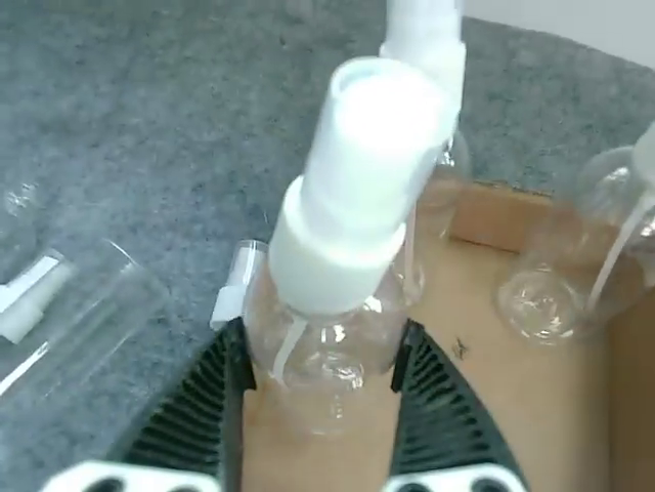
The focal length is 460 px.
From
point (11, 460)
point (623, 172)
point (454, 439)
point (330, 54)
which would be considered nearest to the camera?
point (454, 439)

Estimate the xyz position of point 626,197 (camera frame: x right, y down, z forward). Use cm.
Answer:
(8.6, -1.5, 13.8)

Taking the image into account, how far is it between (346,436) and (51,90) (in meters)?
0.271

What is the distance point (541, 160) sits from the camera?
261 mm

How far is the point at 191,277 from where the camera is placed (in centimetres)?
22.5

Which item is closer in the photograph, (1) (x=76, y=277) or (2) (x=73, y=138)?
(1) (x=76, y=277)

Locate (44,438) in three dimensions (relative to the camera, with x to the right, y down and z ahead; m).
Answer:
(-0.121, 0.079, 0.189)

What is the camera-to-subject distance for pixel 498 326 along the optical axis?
211 mm

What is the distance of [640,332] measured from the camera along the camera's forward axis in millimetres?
183

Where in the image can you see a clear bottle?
(325, 354)

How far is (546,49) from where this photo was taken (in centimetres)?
30.7

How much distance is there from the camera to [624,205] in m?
0.141

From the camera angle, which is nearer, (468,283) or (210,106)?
(468,283)

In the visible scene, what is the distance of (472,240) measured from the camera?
0.756 ft

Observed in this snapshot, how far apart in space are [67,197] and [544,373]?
25.4 cm

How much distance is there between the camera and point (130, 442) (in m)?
0.076

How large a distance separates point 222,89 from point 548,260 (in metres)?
0.213
